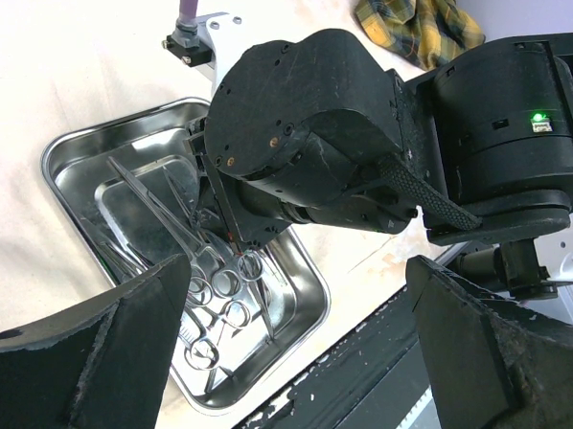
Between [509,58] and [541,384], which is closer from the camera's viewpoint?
[541,384]

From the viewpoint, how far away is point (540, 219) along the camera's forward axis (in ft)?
0.474

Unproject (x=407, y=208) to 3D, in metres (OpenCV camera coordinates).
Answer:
(0.065, -0.003, 0.199)

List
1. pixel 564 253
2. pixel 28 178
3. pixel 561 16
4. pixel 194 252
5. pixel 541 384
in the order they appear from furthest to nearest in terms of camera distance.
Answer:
pixel 561 16 → pixel 564 253 → pixel 194 252 → pixel 28 178 → pixel 541 384

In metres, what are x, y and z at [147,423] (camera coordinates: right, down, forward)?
(-0.041, 0.062, 0.110)

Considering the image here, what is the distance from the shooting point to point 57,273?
28.3 centimetres

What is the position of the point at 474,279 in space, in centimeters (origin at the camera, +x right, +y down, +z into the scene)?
(26.3, 9.0, 51.3)

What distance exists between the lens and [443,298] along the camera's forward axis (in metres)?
0.110

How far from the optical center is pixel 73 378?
75 millimetres

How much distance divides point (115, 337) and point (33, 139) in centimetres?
27.6

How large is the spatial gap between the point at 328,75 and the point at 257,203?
133mm

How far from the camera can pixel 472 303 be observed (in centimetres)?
9.3

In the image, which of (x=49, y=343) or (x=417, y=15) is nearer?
(x=49, y=343)

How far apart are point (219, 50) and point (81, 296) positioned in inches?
8.22

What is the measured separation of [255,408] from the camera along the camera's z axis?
337 mm

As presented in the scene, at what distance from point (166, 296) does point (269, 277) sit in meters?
0.254

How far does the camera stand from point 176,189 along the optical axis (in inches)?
13.86

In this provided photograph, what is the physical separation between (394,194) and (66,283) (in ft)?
0.815

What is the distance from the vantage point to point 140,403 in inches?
4.17

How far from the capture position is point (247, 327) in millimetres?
351

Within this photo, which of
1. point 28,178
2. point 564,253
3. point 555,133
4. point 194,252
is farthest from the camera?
point 564,253

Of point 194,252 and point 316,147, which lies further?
point 194,252

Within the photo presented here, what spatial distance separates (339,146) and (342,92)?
26 mm
